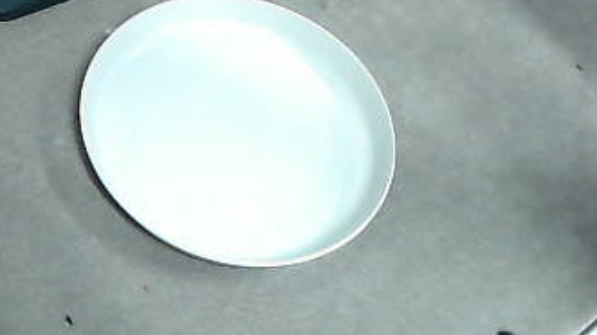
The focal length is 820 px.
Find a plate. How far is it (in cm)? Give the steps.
Position in the image: (237, 126)
Edges: (82, 130), (392, 130)
Size in the image = 392 − 82 = 310 px
Real size ≈ 18.5 cm
Distance from the camera = focal length × real size ÷ size in the image = 820 × 18.5 ÷ 310 = 48.9 cm
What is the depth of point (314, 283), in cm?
44.9
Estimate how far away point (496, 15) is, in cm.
58.2
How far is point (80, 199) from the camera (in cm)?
44.8
